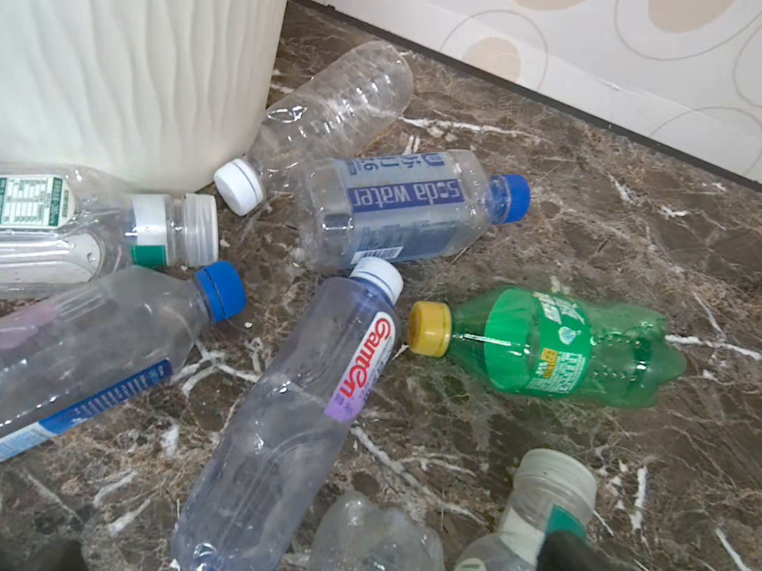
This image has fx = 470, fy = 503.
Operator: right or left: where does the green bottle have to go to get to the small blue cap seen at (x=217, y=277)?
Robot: left
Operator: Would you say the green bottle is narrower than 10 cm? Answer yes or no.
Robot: yes
